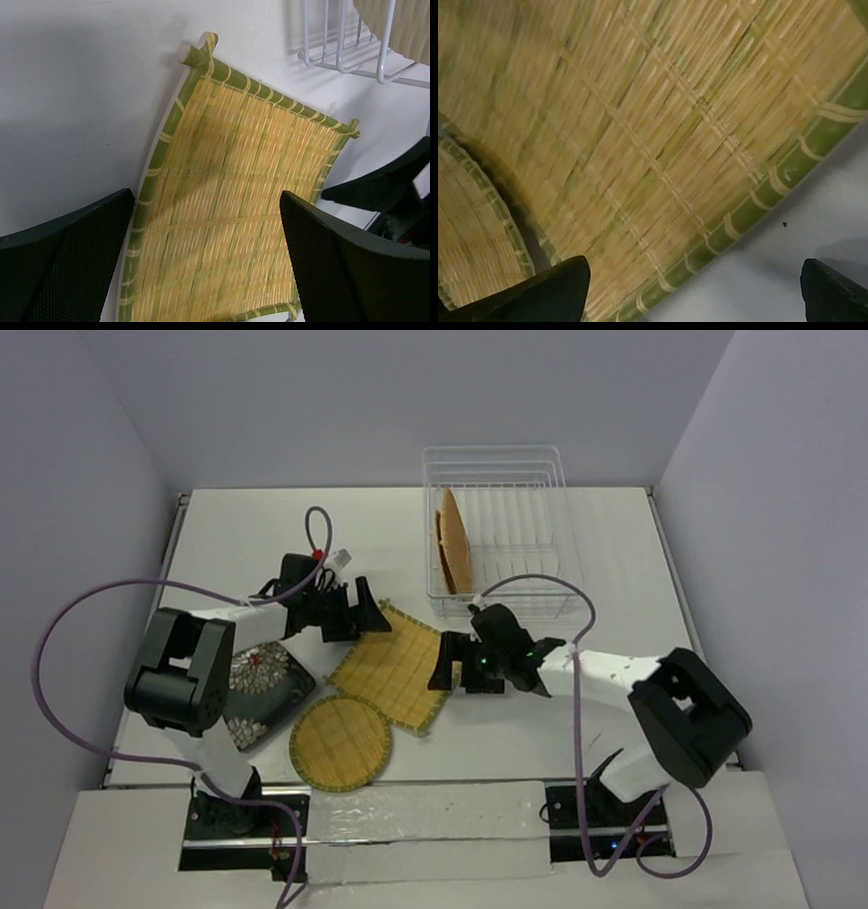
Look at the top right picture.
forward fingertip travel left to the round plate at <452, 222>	10.4 centimetres
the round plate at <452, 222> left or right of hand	left
